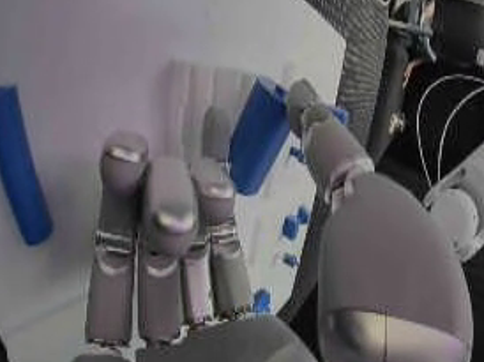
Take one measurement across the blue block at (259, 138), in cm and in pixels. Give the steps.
Physical size: about 3.1 cm
Edges: (236, 129), (281, 148)
Apparent size = sqrt((281 - 236)^2 + (148 - 129)^2) = 49 px
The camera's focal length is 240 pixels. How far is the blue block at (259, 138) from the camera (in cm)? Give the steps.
Depth = focal length * physical size / apparent size = 240 * 3.1 / 49 = 15.2 cm
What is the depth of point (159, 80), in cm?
11.4
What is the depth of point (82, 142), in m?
0.090
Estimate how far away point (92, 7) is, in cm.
7.6
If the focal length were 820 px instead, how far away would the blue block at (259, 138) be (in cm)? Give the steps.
Depth = focal length * physical size / apparent size = 820 * 3.1 / 49 = 51.9 cm
